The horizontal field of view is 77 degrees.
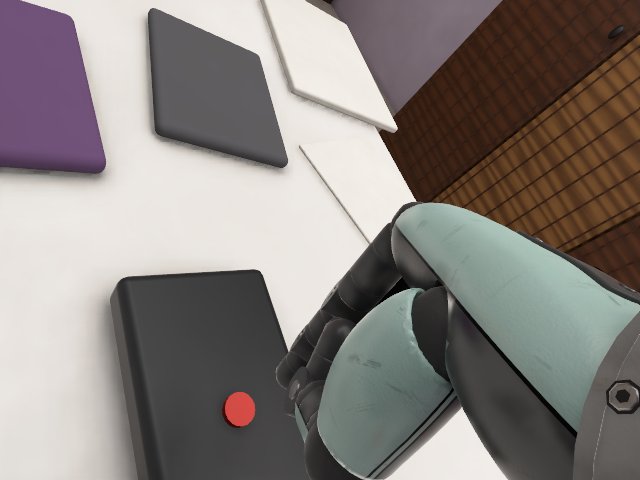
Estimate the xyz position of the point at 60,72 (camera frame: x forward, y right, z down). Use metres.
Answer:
(0.361, -0.234, -0.151)

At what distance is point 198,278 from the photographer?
0.310m

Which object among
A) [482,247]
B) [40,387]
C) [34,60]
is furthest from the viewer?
[34,60]

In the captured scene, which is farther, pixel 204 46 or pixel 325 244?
pixel 204 46

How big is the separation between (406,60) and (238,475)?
2993mm

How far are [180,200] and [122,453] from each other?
21.9cm

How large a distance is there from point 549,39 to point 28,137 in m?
2.050

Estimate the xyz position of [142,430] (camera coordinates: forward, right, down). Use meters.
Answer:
(0.238, -0.106, 0.113)

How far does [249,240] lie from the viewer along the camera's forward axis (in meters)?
0.409

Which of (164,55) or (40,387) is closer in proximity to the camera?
(40,387)

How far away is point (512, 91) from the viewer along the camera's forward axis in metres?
1.867

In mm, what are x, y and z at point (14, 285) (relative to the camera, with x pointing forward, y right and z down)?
(267, -204, 30)

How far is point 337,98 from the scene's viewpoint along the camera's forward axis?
676 millimetres

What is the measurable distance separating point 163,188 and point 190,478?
0.824 feet

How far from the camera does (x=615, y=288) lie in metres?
0.070

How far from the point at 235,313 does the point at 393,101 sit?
2.854 metres

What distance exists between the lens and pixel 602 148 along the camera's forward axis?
1604 mm

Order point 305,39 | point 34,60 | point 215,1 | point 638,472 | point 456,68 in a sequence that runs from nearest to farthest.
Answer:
point 638,472 → point 34,60 → point 215,1 → point 305,39 → point 456,68

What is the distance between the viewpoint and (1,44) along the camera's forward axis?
34.1 cm

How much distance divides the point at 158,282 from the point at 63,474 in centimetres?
12.4

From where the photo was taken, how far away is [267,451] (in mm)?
269

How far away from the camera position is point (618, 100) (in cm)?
156.5

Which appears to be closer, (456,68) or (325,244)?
(325,244)
